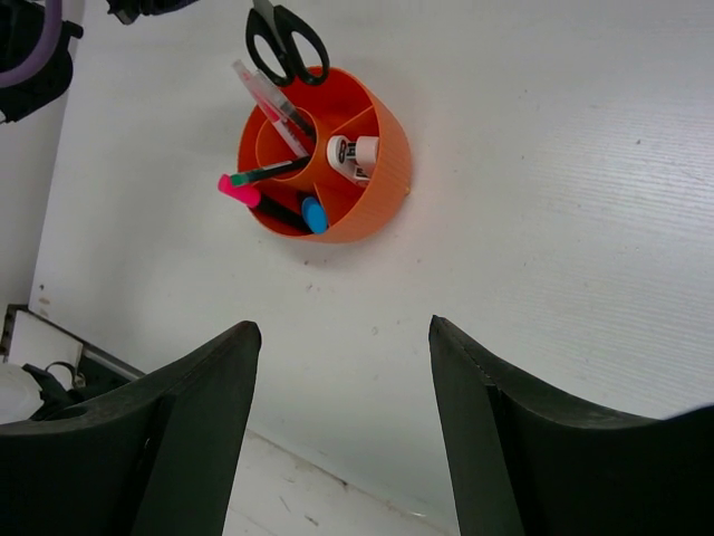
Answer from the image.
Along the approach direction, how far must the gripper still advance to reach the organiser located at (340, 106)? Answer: The organiser located at (340, 106): 31 centimeters.
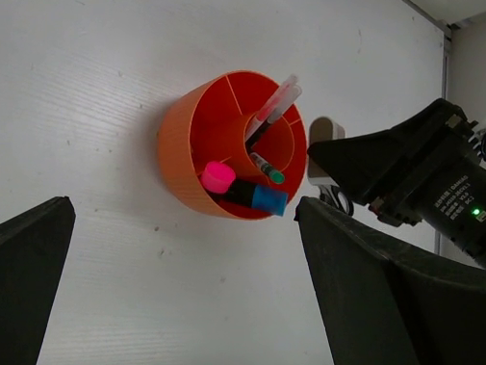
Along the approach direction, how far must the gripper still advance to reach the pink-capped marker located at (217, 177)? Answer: The pink-capped marker located at (217, 177): 10 centimeters.
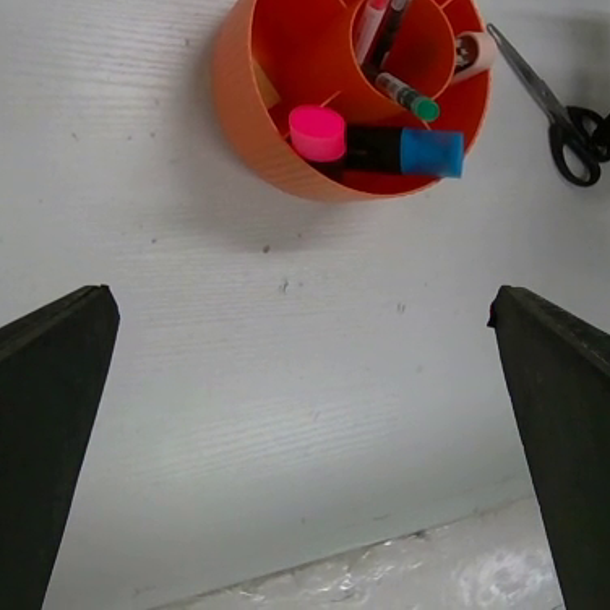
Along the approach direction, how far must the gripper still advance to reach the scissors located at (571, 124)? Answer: The scissors located at (571, 124): 31 centimeters.
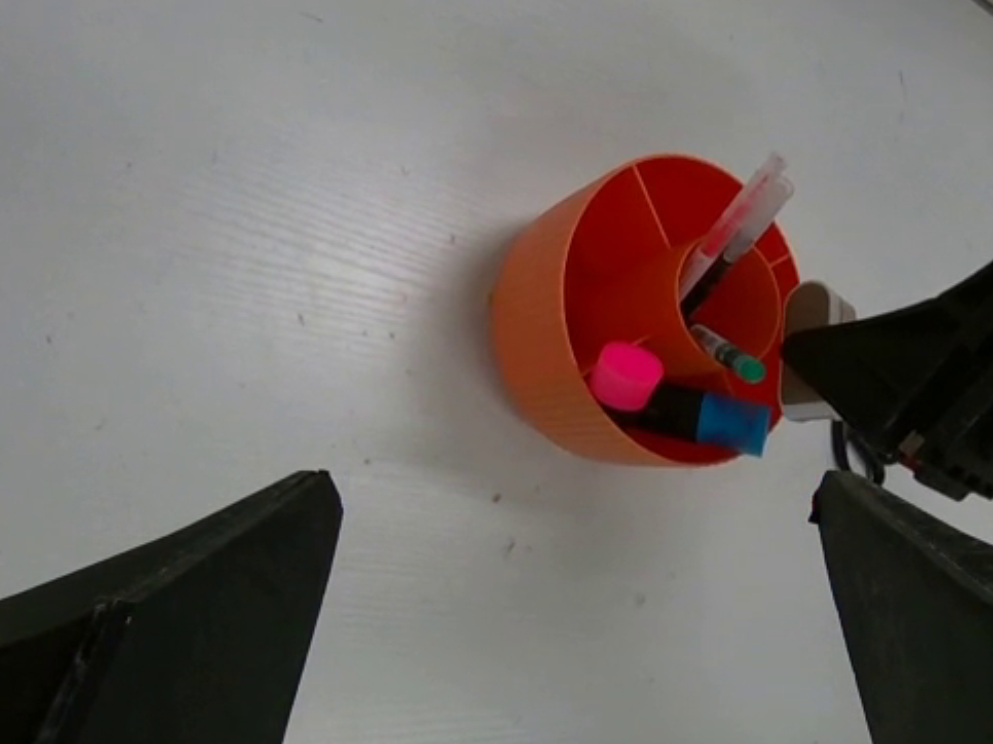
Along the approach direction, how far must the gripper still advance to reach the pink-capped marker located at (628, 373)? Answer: The pink-capped marker located at (628, 373): 12 centimeters.
